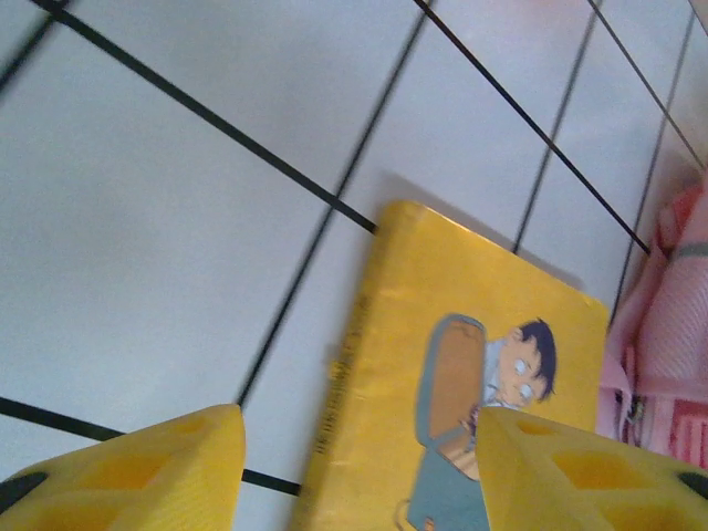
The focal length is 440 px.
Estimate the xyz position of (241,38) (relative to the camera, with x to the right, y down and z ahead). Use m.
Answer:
(-0.037, -0.078, 0.148)

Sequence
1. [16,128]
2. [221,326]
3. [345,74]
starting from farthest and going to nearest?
[345,74] > [221,326] > [16,128]

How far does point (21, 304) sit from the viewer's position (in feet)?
0.38

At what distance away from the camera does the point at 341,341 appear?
16.7cm

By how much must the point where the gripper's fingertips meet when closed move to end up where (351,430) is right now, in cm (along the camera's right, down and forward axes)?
(-0.2, 2.3, 5.9)

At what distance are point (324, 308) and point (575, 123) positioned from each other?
0.623ft

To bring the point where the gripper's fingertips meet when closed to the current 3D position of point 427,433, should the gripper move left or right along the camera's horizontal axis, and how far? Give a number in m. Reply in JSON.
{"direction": "right", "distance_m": 0.028}

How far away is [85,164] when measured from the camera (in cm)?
12.4

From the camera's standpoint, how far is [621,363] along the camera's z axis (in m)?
0.27

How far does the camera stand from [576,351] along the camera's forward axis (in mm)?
219

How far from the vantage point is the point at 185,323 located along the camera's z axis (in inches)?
5.42

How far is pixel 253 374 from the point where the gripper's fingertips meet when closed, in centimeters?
6.6

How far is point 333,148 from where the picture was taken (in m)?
0.17

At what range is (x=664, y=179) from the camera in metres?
0.30

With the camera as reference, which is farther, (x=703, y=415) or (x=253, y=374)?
(x=703, y=415)

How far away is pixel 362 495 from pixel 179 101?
0.15 metres

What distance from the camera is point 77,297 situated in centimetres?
12.3

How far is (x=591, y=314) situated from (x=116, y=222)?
0.22 meters

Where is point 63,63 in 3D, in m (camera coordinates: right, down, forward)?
(-0.081, -0.057, 0.121)

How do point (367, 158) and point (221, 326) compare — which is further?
point (367, 158)

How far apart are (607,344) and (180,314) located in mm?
248

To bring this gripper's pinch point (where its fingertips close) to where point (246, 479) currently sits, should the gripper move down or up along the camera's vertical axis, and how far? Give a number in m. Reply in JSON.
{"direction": "down", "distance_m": 0.037}

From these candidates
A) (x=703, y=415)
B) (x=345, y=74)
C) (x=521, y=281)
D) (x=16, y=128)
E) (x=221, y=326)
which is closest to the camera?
(x=16, y=128)

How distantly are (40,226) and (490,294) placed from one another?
163 millimetres

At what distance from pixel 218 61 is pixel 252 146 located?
2.9cm

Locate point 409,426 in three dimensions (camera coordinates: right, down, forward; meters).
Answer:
(0.022, 0.060, 0.166)
